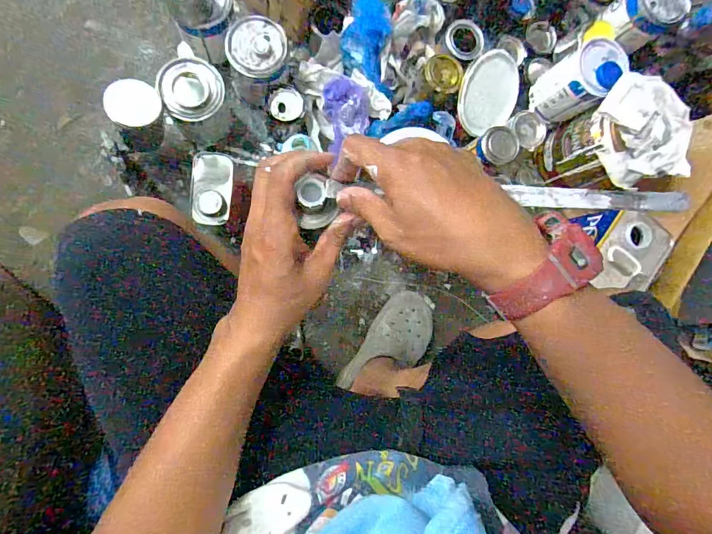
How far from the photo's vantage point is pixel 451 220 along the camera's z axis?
0.267 m

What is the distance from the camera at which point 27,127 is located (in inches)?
29.25

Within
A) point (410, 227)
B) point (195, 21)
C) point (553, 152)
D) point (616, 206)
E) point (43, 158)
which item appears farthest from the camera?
point (553, 152)

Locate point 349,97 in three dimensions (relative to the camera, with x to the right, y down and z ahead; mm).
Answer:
(-12, -318, 776)

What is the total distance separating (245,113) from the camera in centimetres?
81.6

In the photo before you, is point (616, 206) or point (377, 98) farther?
point (377, 98)

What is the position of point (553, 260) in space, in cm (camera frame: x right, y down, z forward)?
(11.9, -0.4, 25.2)

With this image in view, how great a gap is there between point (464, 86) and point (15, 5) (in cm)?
82.5

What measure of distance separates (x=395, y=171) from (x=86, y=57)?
2.605ft

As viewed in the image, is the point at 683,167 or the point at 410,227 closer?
the point at 410,227

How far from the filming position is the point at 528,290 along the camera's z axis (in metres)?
0.256

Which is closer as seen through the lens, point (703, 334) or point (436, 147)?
point (436, 147)

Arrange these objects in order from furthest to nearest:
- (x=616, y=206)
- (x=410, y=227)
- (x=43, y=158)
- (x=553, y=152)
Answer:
(x=553, y=152) → (x=43, y=158) → (x=616, y=206) → (x=410, y=227)

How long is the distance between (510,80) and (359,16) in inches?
12.50

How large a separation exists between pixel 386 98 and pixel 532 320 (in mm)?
619

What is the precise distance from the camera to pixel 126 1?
2.564 ft

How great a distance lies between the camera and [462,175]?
274mm

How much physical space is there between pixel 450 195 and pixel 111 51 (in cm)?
82.0

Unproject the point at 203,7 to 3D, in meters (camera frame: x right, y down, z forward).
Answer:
(-0.250, -0.426, 0.675)

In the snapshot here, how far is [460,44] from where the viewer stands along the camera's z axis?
75.6cm

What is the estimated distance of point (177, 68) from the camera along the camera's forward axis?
66.2 cm

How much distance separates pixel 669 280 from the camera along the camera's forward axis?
2.436ft

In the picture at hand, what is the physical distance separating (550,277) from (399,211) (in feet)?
0.334
